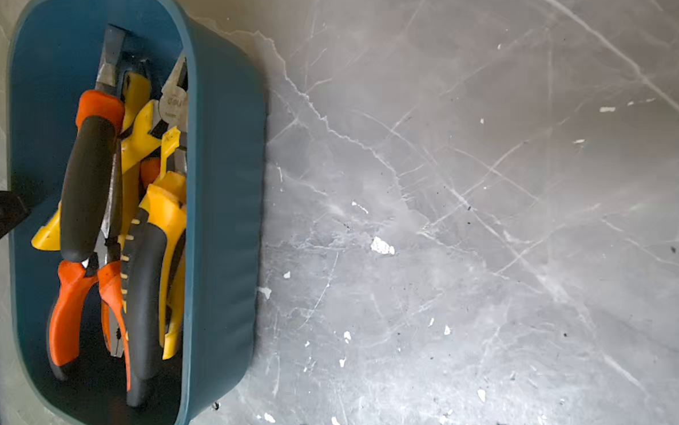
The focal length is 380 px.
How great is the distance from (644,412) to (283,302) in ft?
0.688

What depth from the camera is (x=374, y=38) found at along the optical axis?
22.3 centimetres

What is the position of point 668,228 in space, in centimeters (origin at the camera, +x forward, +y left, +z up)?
(15.5, -14.9, -0.7)

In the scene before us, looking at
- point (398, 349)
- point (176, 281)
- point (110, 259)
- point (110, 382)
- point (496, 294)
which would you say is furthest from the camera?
point (110, 382)

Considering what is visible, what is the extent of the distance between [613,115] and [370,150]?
0.408ft

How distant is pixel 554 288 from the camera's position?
7.09 inches

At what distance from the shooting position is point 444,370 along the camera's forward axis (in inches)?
8.28

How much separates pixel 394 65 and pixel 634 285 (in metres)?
0.162

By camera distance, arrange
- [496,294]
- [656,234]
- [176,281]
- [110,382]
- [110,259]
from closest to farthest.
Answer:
1. [656,234]
2. [496,294]
3. [176,281]
4. [110,259]
5. [110,382]

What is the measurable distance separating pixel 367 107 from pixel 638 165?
0.464 feet

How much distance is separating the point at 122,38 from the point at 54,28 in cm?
4.2

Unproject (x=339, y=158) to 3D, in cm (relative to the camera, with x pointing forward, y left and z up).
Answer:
(23.8, -0.2, 3.0)

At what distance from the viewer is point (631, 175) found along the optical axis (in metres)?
0.162

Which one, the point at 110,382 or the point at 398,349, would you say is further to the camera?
the point at 110,382

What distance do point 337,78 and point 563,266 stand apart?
161mm

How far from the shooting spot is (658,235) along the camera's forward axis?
0.157 m

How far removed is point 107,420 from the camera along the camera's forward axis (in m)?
0.262

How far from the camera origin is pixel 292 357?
0.263 m

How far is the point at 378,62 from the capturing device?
223mm

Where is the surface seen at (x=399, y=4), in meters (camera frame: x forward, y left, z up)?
(0.215, -0.035, 0.107)

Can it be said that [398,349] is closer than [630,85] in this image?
No

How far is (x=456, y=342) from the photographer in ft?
0.677

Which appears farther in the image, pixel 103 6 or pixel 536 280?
pixel 103 6
